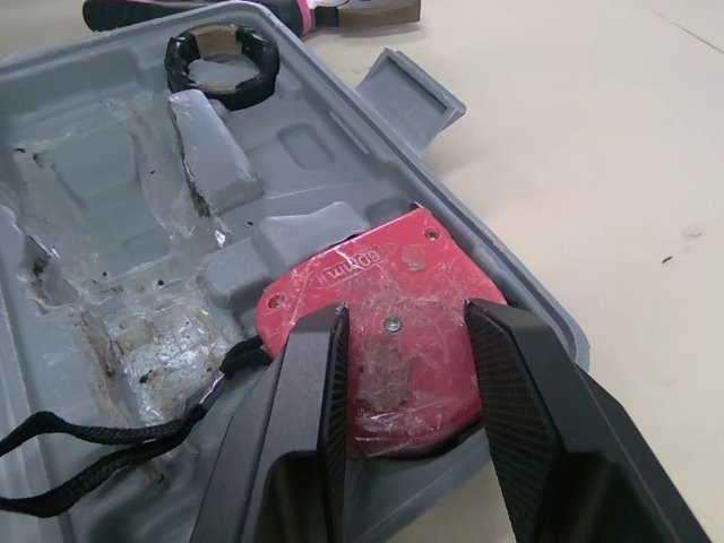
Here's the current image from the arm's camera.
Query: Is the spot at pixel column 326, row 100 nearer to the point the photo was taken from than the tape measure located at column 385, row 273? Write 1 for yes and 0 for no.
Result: 0
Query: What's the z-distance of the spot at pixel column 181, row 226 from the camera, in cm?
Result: 13.4 centimeters
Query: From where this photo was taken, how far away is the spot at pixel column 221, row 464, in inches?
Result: 2.3 inches
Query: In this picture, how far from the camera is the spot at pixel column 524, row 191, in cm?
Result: 15.4 centimeters
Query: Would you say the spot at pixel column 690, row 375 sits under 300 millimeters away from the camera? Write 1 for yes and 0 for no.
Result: 1
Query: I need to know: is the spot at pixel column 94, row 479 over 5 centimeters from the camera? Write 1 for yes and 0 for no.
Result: 1
